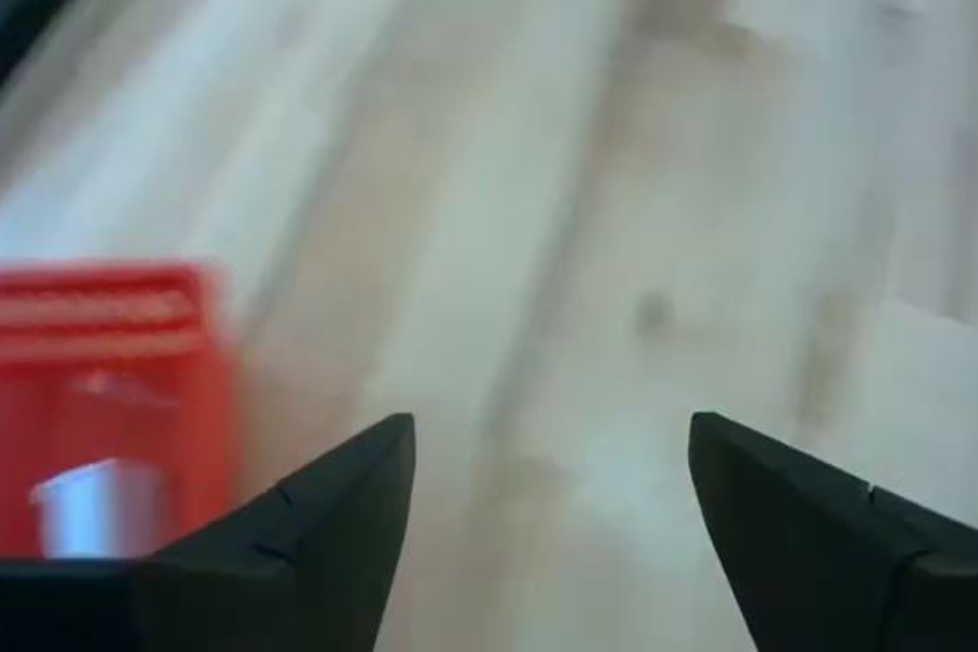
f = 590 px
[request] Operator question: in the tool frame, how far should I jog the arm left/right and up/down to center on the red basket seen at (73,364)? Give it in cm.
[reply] 16.0 cm to the left, 2.5 cm down
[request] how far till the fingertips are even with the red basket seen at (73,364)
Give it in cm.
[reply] about 8.9 cm
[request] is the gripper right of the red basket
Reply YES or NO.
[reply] YES
